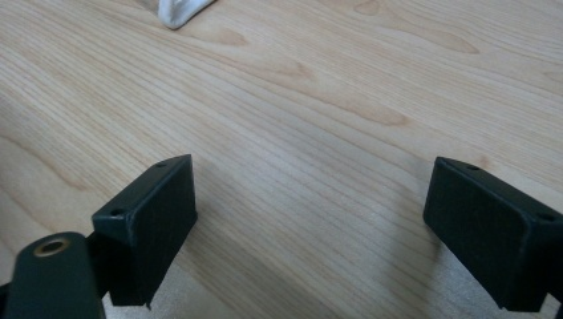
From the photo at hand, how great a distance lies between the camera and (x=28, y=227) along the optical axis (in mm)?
100

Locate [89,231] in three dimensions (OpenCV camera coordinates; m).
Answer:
(-0.066, 0.025, 0.099)

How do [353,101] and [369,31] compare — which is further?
[369,31]

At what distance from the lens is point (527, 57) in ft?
0.448

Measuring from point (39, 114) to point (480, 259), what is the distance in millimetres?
166

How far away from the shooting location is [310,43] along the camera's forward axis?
0.142 m

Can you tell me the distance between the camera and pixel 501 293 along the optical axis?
63 mm

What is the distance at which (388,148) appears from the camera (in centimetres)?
11.4

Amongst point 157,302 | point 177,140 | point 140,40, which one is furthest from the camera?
point 140,40

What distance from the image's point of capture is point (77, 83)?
0.131 metres

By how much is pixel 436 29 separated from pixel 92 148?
0.169 metres

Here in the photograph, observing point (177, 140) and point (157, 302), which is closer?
point (157, 302)

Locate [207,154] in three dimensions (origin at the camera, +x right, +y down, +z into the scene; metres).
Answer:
(-0.029, -0.002, 0.113)

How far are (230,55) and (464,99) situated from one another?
108 mm

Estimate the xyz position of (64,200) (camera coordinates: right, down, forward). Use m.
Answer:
(-0.079, 0.015, 0.105)

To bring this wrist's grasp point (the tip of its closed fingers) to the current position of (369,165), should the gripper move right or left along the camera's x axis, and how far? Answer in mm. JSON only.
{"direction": "right", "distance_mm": 25}

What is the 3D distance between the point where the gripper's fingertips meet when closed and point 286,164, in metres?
0.008

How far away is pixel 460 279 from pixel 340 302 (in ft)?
0.128

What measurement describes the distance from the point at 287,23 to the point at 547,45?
12.8cm

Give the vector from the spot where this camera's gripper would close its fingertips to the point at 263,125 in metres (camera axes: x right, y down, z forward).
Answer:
(-0.016, -0.020, 0.007)

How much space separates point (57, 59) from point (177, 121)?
0.243 ft

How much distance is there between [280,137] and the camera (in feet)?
0.382

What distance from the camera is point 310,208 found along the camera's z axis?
10.2 centimetres

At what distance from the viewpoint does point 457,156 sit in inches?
4.40

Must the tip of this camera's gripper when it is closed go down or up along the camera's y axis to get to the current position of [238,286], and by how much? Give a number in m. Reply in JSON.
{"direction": "down", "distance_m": 0.033}

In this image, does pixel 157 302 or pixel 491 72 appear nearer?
pixel 157 302

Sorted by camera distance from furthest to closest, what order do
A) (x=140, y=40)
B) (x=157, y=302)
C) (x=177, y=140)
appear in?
(x=140, y=40) > (x=177, y=140) > (x=157, y=302)
